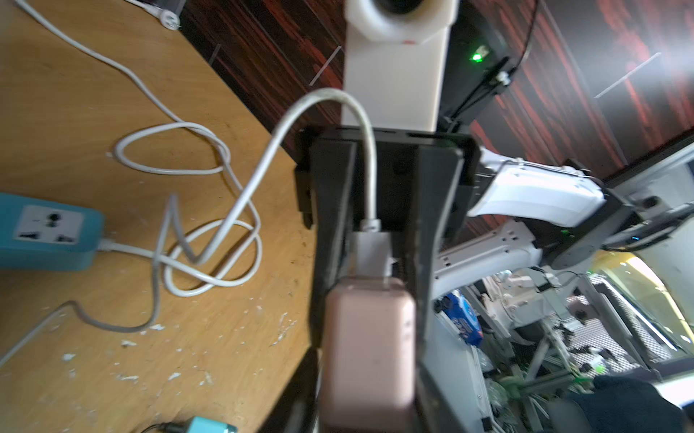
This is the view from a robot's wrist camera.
The separation between the fingertips and the blue power strip at (71, 229) measures 0.287 meters.
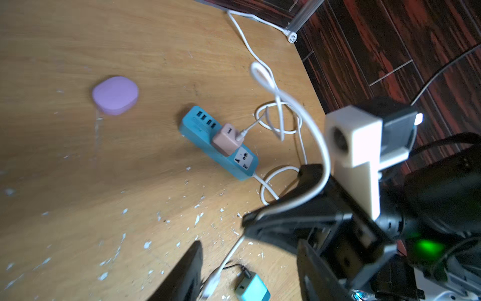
The separation between the fingertips and the peach cube-shaped plug adapter at (226, 144) measures 0.195 meters.
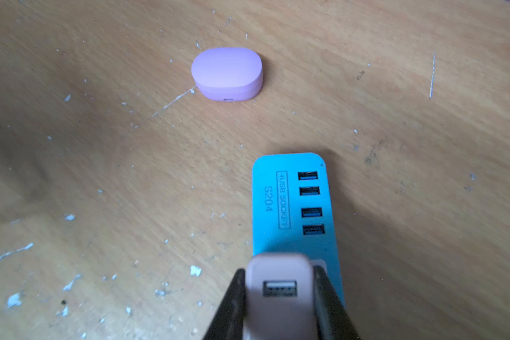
The separation between the fingertips and the blue power strip at (294, 226) measures 0.037 meters.
